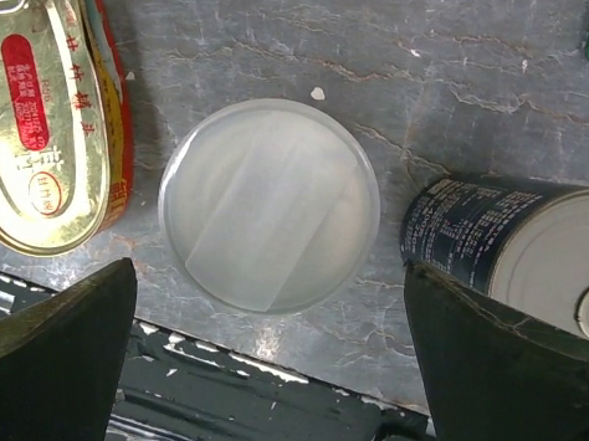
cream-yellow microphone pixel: no cream-yellow microphone in this image
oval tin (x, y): (18, 86)
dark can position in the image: (548, 260)
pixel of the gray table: (436, 10)
